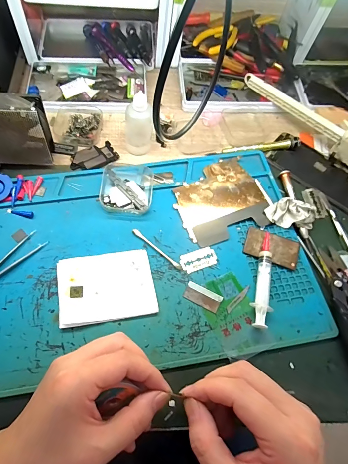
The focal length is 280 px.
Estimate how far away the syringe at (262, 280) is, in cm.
30.9
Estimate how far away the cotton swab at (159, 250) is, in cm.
32.5
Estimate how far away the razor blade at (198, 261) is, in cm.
32.2
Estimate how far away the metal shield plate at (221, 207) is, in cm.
35.1
